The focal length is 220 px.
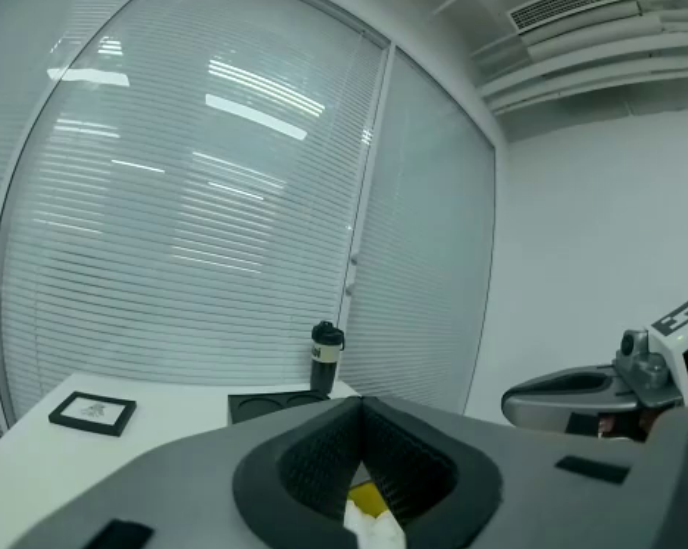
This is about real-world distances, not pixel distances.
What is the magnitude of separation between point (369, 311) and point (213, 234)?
0.544 m

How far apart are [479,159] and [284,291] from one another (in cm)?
143.5

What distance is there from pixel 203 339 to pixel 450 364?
112.2 centimetres

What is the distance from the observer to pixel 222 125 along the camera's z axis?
509 millimetres

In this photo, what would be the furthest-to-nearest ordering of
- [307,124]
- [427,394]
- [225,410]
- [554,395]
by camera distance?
1. [427,394]
2. [307,124]
3. [225,410]
4. [554,395]

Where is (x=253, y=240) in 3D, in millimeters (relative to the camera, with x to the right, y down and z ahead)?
(-240, -93, 570)

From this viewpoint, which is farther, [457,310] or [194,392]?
[457,310]

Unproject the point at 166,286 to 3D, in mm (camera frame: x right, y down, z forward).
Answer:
(-425, 24, 458)

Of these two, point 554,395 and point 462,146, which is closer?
point 554,395

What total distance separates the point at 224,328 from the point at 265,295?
0.449 ft

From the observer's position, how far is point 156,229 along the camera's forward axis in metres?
0.443

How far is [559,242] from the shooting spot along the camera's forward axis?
3.232 feet

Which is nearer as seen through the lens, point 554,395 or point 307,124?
point 554,395

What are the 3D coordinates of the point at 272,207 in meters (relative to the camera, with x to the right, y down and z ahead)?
(-0.198, -0.186, 0.594)

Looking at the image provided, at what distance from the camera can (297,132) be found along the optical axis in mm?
622

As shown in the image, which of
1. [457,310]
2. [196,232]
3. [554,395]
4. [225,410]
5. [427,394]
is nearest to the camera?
[554,395]

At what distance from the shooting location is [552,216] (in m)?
1.046

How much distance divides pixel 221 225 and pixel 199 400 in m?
0.424

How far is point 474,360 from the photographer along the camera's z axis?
3.902ft

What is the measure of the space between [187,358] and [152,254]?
0.878 ft

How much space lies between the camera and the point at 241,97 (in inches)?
20.75

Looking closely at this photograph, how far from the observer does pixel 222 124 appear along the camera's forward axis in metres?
0.509

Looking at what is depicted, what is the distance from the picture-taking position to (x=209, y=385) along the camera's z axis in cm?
49.9
